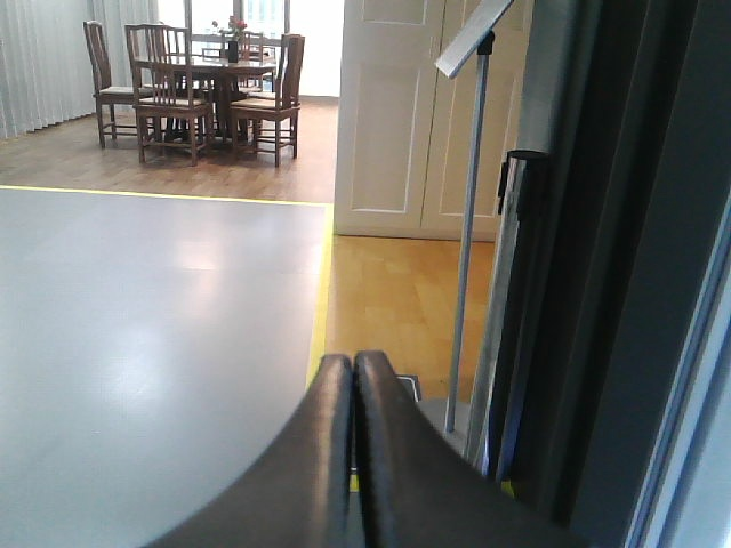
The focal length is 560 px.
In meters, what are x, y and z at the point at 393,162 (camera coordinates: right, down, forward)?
(0.214, -0.449, 2.890)

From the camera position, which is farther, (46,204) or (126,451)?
(46,204)

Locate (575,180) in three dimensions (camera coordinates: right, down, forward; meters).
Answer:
(0.360, -0.113, 0.919)

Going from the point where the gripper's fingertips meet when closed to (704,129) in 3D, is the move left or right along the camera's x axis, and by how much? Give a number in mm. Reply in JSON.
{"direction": "right", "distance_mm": 172}

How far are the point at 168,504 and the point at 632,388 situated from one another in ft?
4.089

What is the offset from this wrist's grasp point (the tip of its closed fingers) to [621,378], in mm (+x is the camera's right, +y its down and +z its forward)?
(157, 44, 212)

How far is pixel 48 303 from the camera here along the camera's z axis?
2167 mm

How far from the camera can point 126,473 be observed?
4.563ft

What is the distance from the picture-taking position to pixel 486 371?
1.029 metres

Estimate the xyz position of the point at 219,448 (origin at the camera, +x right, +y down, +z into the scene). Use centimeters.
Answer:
(-34.2, 51.4, 148.4)

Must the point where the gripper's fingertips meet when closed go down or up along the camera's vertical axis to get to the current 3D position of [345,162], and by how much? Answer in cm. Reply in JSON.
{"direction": "up", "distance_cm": 48.0}

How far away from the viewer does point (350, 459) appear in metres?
0.089

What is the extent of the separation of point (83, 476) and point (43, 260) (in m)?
1.450

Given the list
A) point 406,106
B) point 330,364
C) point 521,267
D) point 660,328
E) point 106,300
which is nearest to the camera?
point 330,364

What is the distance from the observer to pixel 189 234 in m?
2.872

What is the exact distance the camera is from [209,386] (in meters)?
1.718

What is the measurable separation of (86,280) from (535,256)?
198.6 centimetres

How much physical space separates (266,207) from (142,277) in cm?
109.6

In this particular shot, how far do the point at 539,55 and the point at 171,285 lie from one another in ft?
5.769

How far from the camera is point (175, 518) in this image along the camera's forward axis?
1271 mm

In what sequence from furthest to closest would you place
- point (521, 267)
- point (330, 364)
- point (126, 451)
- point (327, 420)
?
1. point (126, 451)
2. point (521, 267)
3. point (330, 364)
4. point (327, 420)

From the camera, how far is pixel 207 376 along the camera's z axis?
5.802 ft

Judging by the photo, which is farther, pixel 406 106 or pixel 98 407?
pixel 406 106

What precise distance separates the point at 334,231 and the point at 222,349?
1.258 m

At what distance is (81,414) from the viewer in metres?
1.579

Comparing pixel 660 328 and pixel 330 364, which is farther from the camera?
pixel 660 328

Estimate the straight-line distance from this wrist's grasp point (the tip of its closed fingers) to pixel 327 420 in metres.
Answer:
0.032
